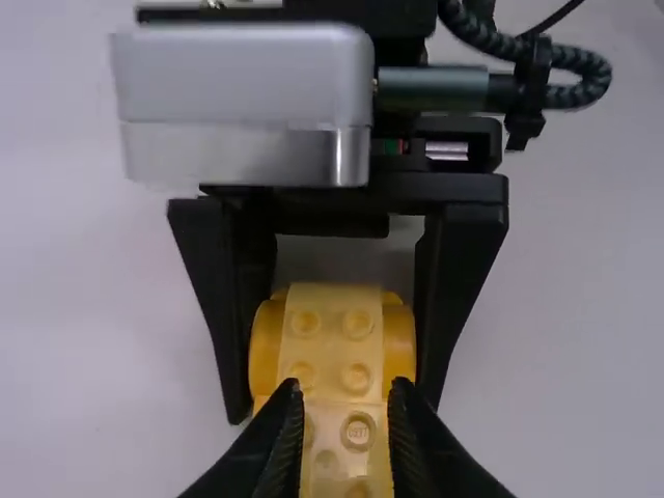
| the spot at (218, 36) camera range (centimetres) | 6.2 |
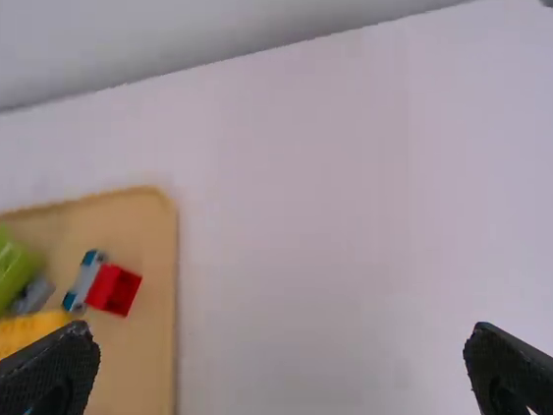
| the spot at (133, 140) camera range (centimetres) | 35.9 |
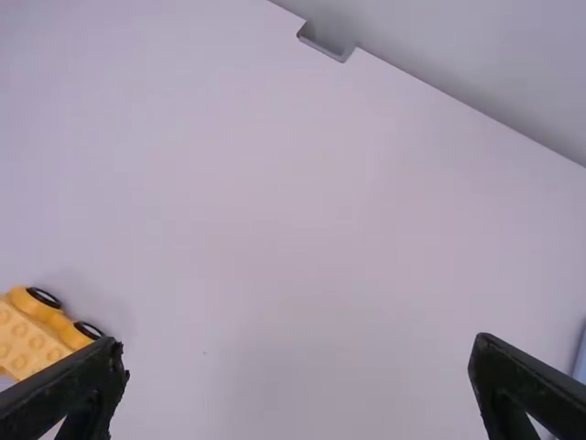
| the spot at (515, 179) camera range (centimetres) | 37.7 |
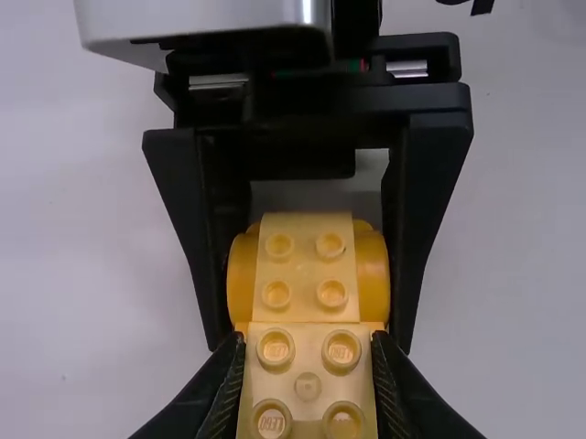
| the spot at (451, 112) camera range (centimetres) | 9.7 |
